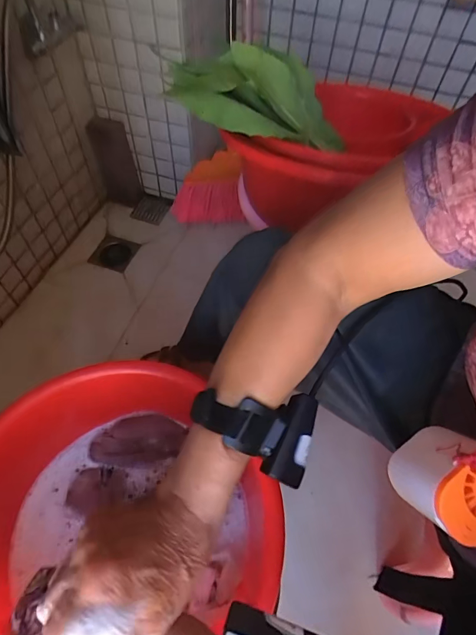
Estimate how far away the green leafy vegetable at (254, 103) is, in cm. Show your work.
Edge pixels: (166, 92), (333, 128)
Real span ≈ 21.5 cm
Span in the image = √((333 - 166)² + (128 - 92)²) = 171 px
Focal length ≈ 380 px
Distance from the camera = focal length · real span / span in the image = 380 · 21.5 / 171 = 47.8 cm
